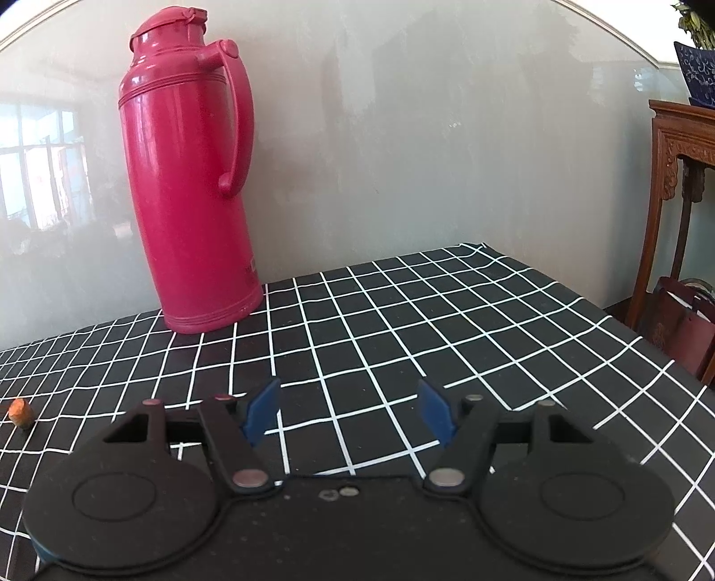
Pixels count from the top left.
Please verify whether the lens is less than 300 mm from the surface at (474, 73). no
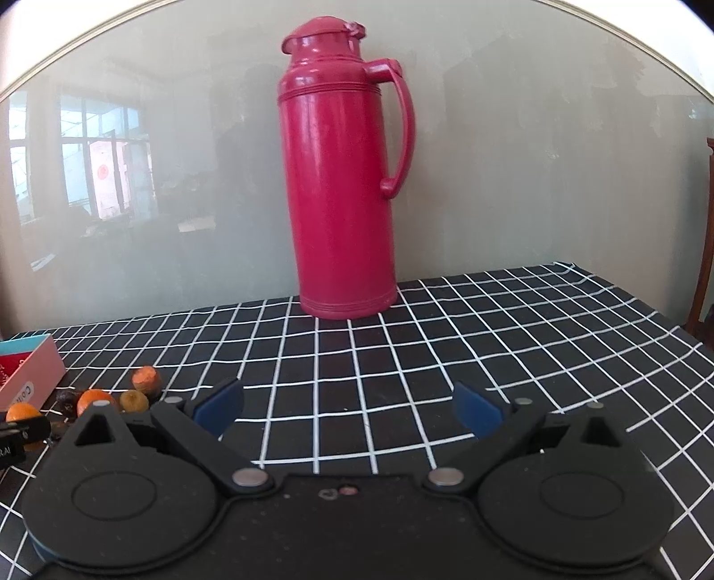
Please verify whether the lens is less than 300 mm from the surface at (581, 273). no
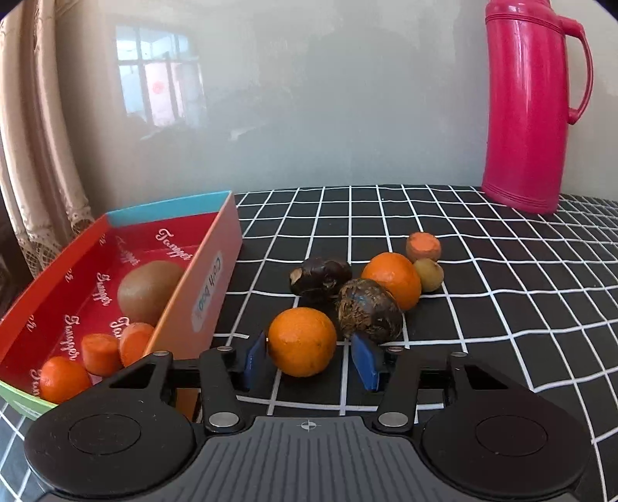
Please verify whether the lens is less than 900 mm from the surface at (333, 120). yes
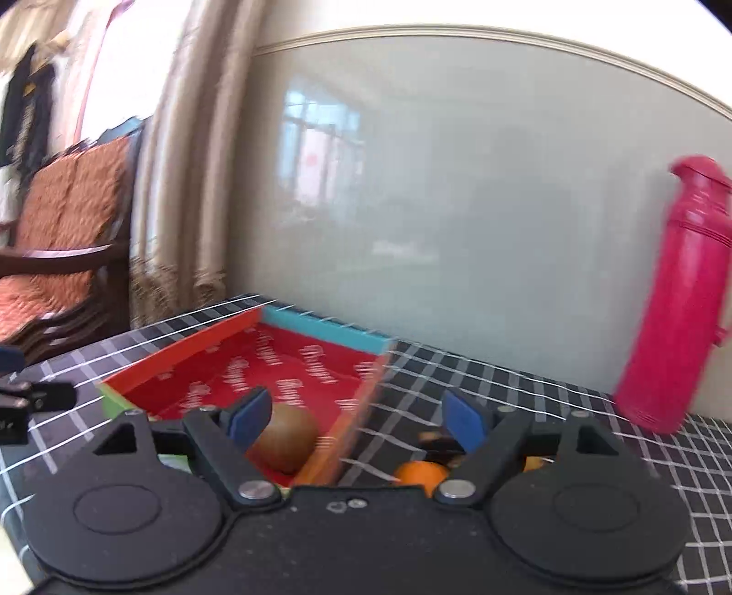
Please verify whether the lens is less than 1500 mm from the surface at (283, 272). yes
